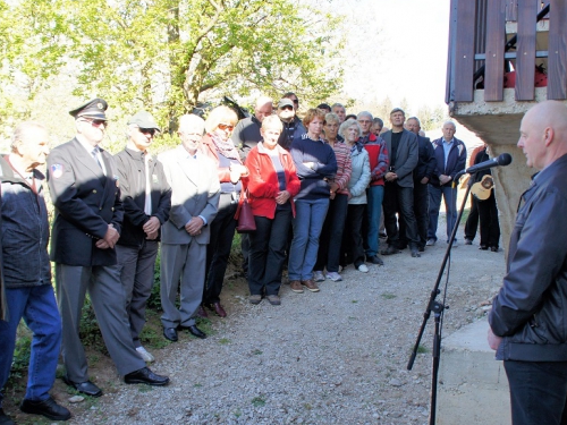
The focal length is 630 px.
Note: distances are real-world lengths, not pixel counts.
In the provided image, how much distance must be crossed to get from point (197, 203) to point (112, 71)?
8.56 metres

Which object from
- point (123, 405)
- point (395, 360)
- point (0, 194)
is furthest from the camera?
point (395, 360)

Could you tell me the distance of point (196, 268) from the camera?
637 cm

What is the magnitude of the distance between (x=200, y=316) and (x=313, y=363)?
1596mm

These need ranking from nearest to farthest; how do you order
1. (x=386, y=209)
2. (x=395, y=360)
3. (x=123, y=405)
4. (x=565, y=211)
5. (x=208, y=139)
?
(x=565, y=211) < (x=123, y=405) < (x=395, y=360) < (x=208, y=139) < (x=386, y=209)

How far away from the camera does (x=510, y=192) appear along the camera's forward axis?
4.93 metres

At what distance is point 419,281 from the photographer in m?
8.38

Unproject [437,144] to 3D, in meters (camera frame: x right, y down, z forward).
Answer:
(2.72, -1.20, 11.16)

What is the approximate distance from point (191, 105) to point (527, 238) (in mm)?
12593

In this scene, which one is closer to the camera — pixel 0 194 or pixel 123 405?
pixel 0 194

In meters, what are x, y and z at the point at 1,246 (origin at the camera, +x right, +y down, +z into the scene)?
(-1.75, 0.21, 3.88)

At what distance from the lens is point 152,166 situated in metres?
5.77

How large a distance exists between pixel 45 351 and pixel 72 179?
1280 millimetres

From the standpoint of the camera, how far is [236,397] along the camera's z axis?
16.3ft

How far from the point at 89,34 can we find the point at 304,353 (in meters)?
10.0

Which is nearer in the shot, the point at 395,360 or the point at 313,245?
the point at 395,360

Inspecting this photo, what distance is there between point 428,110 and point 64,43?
61.6 meters

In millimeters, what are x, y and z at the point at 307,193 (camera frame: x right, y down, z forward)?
(309, -243, 7958)

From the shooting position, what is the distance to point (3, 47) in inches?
550

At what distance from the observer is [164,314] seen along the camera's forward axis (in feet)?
20.5

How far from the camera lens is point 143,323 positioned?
586 centimetres

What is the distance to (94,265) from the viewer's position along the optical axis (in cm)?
491
